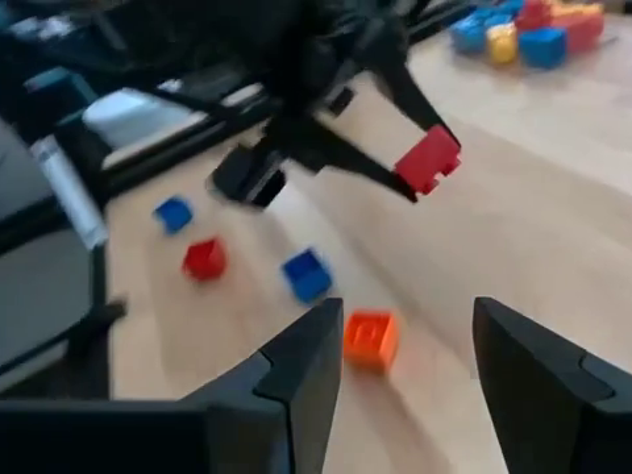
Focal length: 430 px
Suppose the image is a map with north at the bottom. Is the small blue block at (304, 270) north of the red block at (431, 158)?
Yes
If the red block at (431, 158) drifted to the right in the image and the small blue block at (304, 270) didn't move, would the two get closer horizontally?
No
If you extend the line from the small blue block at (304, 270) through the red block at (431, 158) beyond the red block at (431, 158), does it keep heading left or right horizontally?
Right
